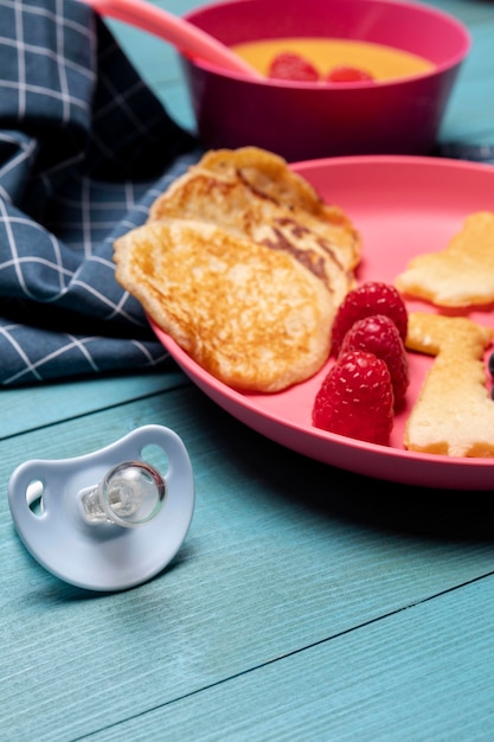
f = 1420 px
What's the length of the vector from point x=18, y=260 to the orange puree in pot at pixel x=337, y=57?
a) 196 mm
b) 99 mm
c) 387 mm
a) 196 mm
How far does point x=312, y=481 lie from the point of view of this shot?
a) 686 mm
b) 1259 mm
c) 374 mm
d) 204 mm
c) 374 mm
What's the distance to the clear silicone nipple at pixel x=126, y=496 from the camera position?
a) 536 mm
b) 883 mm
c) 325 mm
c) 325 mm
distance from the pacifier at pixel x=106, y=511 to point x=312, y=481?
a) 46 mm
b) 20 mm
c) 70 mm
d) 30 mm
c) 70 mm
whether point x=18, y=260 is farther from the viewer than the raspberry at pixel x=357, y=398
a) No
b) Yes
b) Yes
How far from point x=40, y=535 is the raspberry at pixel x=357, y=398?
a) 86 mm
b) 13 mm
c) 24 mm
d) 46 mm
a) 86 mm
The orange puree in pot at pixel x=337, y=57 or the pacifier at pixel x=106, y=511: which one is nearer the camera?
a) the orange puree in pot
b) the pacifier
b) the pacifier
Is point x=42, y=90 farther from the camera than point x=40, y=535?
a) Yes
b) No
a) Yes
